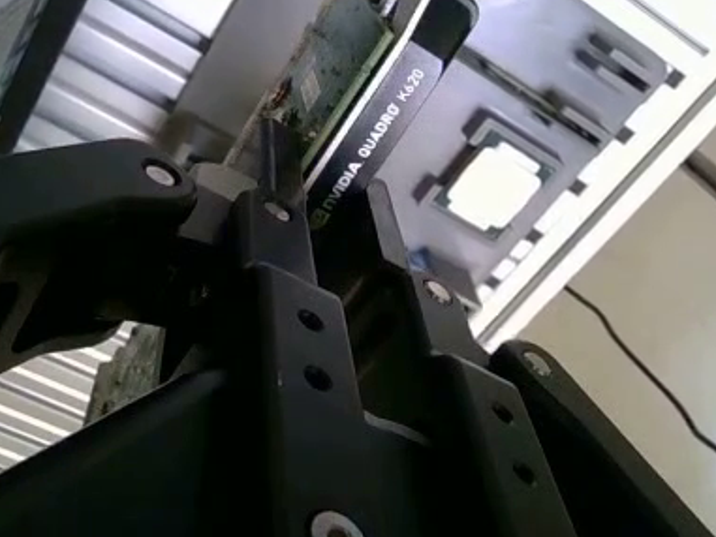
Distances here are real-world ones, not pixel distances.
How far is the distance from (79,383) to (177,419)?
0.454 meters

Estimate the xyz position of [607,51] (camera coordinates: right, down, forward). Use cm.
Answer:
(12.6, -11.0, 38.0)

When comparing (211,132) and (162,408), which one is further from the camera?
(211,132)

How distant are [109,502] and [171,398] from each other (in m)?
0.016

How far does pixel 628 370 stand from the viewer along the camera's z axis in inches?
70.83

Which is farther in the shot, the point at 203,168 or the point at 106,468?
the point at 203,168

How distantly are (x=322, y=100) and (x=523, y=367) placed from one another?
0.061 metres

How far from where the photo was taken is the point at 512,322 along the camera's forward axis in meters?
0.500

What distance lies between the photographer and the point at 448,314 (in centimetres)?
11.8

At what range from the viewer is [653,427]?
6.304ft

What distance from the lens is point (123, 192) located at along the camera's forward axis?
0.095 meters

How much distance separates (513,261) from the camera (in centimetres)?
47.1

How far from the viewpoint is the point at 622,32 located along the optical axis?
0.391 meters

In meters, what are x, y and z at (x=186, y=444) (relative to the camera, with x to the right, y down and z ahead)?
(-0.017, 0.018, 0.075)

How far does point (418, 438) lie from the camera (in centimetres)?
9.3

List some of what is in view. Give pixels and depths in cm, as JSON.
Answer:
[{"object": "gpu", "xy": [367, 77], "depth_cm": 12.9}]

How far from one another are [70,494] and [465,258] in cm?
40.6

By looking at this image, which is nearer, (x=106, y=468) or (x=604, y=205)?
(x=106, y=468)
